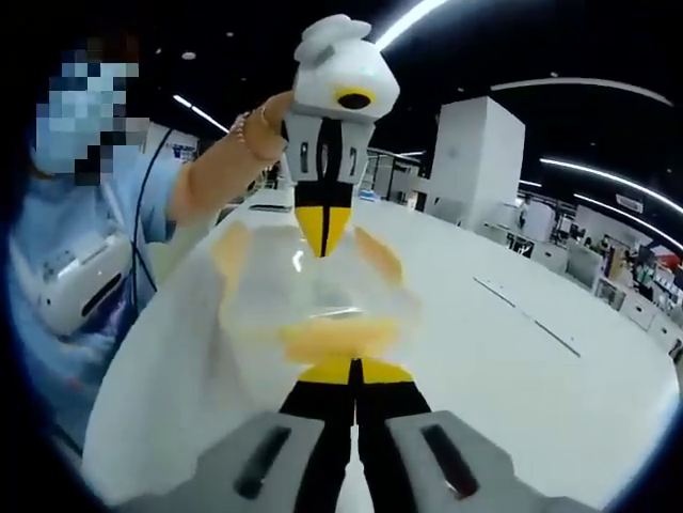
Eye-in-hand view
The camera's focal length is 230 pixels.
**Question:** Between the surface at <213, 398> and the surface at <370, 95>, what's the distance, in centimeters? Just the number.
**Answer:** 23.7

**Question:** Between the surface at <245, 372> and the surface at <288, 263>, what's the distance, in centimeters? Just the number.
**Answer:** 23.3

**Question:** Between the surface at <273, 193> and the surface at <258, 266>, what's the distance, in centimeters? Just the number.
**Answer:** 114.6

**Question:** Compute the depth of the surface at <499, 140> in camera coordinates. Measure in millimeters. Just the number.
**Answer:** 2286

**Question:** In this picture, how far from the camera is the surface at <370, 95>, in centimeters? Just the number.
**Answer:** 12.3

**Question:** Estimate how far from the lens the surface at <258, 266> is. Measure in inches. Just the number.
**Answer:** 13.1

